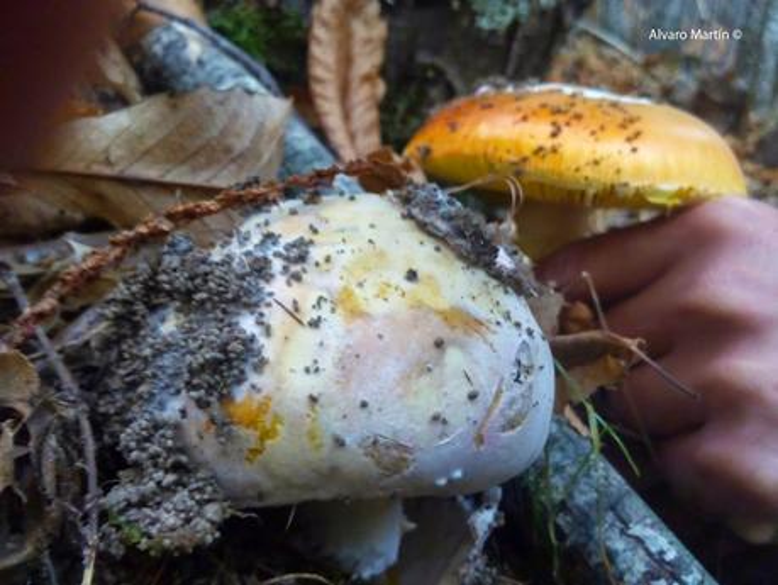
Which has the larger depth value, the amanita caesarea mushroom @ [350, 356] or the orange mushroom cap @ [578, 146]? the orange mushroom cap
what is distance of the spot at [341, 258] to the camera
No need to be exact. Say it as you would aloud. thirty-three centimetres
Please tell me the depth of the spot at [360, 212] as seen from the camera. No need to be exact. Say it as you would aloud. thirty-five centimetres
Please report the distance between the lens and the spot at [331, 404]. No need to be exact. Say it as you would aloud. thirty-one centimetres
